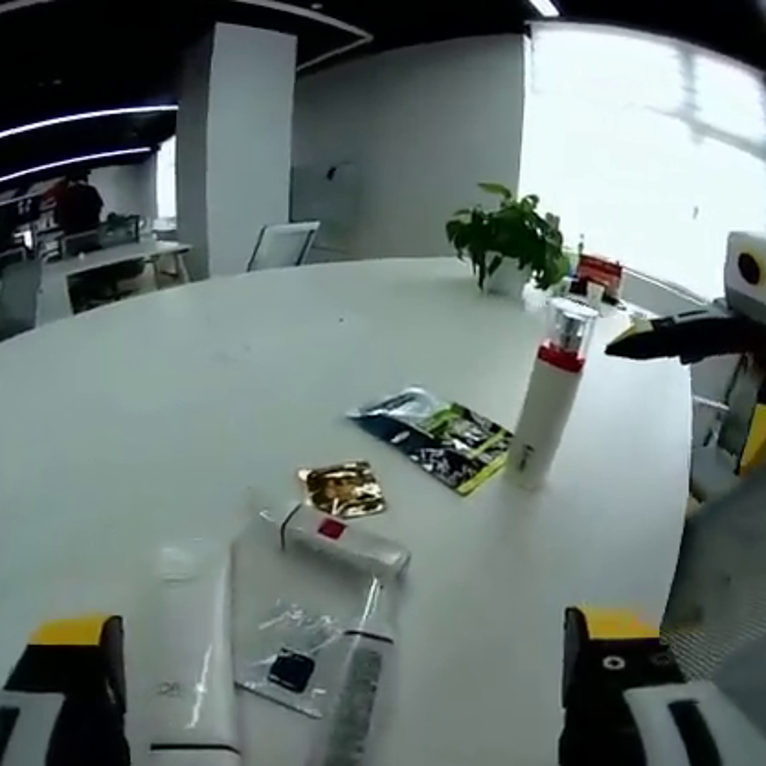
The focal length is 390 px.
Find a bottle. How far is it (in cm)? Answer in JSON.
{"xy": [548, 394], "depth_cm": 27.4}
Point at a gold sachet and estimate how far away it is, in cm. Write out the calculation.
Pixel: (342, 487)
Edge pixels: (305, 498), (379, 484)
Size in pixels = √((379 - 305)² + (498 - 484)²) = 75 px
Real size ≈ 6.3 cm
Distance from the camera = focal length · real size / size in pixels = 390 · 6.3 / 75 = 32.8 cm
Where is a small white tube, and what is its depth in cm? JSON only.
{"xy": [340, 540], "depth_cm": 23.5}
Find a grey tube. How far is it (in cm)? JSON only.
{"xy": [351, 687], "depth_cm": 15.5}
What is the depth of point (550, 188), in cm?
187.4
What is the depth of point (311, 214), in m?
3.30
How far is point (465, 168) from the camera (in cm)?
217.6
